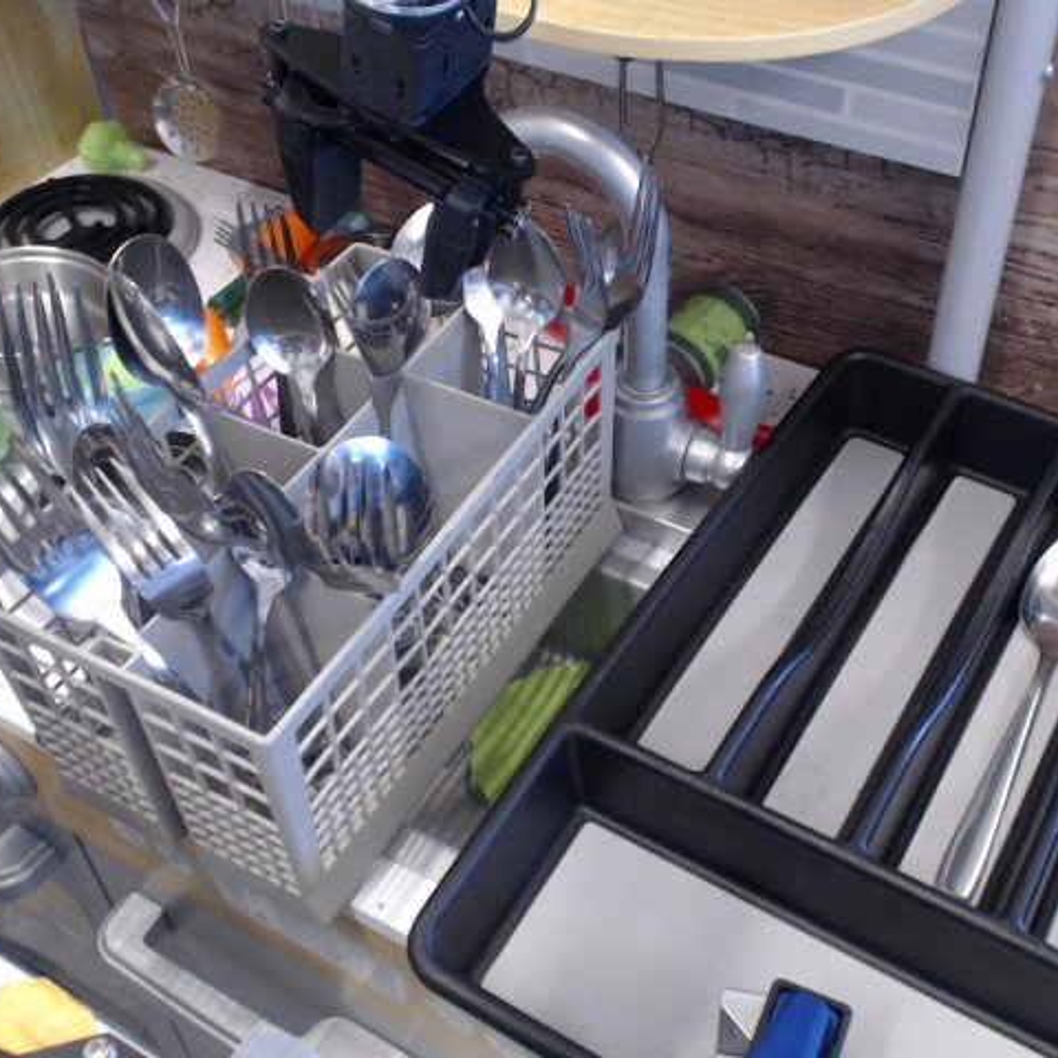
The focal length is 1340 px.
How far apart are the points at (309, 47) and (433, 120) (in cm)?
5.0
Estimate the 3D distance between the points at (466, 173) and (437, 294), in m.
0.050
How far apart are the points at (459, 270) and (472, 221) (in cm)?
2.3
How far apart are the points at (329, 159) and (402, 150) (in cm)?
3.6
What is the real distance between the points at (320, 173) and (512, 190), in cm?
7.6
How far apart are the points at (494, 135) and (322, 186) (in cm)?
7.5
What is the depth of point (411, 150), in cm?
44.1
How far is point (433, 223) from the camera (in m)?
0.439
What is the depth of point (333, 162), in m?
0.464
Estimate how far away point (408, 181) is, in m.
0.445
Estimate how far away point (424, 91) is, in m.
0.411
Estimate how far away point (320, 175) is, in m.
0.460
